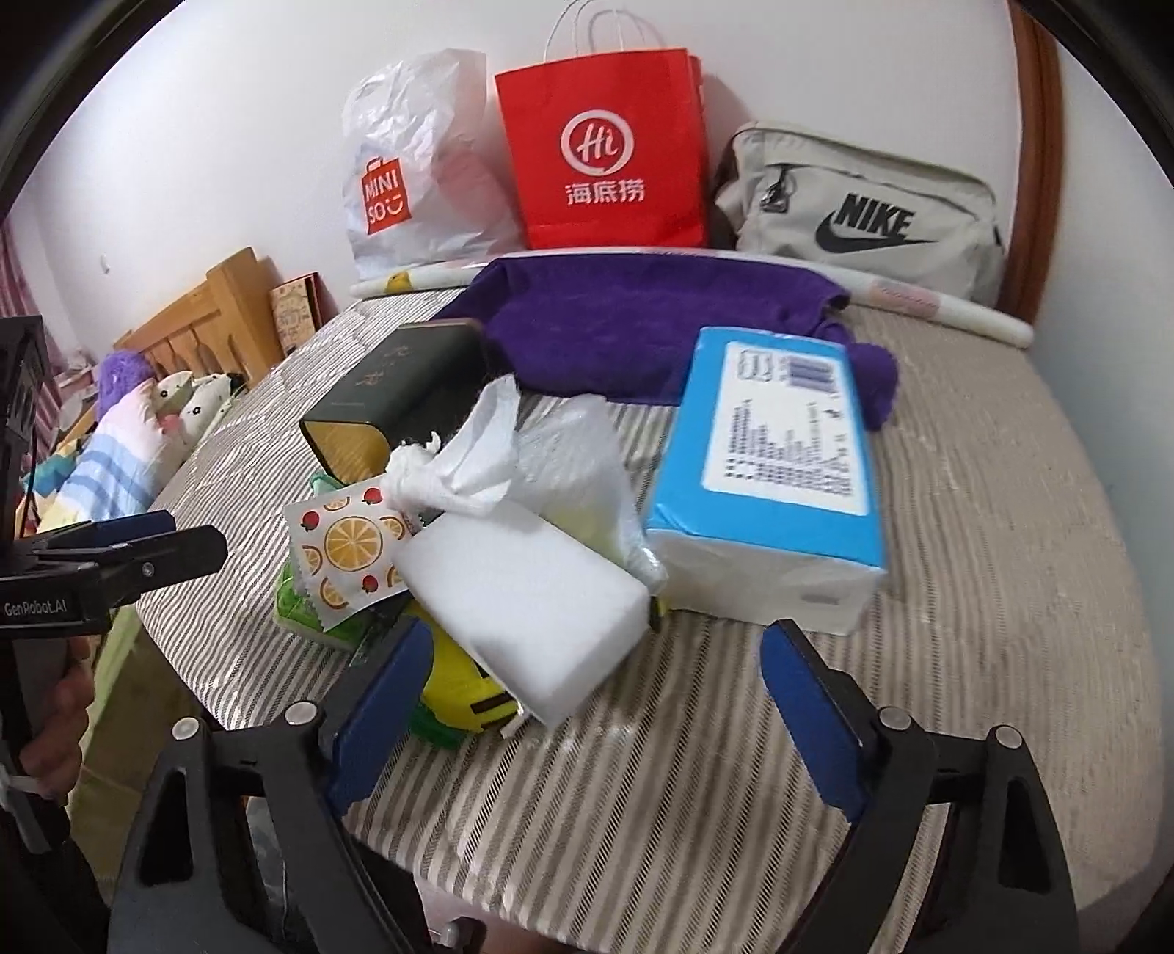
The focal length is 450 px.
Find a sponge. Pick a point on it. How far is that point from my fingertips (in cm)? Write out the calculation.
Where the fingertips would meet: pixel (600, 624), depth ~ 12.9 cm
Sponge: pixel (548, 614), depth ~ 13.2 cm
Ahead = object depth - fingertip depth = 13.2 - 12.9 = 0.3 cm
Right of the fingertips ~ -1.5 cm
Down from the fingertips ~ -0.2 cm
Straight-line distance = sqrt(ahead**2 + right**2 + down**2) = sqrt(0.3**2 + (-1.5)**2 + (-0.2)**2) = 1.5 cm
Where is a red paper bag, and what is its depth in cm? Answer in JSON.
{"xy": [605, 133], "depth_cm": 38.6}
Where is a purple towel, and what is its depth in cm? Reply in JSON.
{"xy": [609, 326], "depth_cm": 36.8}
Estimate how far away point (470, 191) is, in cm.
45.4
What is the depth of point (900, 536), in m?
0.202
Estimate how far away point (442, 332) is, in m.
0.278
